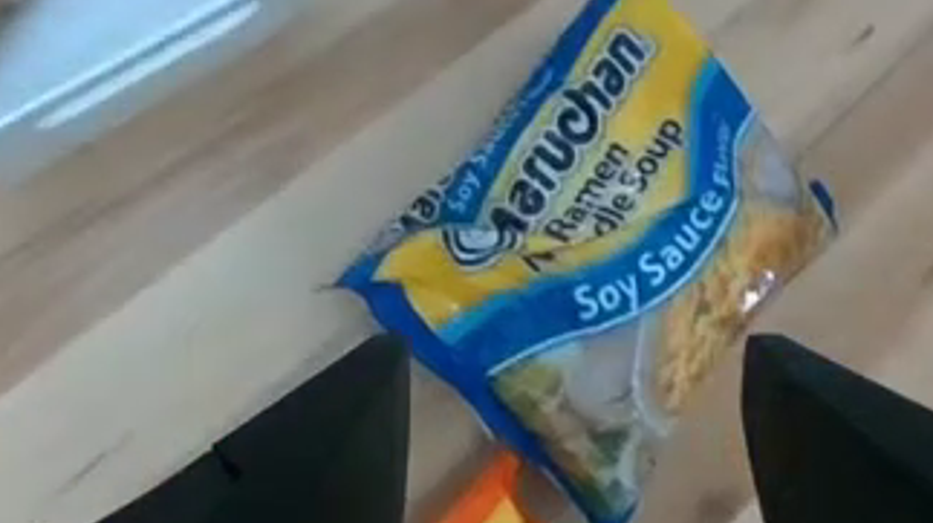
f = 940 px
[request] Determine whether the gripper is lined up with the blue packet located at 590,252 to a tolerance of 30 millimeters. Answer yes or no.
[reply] No
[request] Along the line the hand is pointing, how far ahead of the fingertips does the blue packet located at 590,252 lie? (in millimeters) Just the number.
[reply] 149
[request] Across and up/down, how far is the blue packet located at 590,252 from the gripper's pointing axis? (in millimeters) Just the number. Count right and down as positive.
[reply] [17, 44]
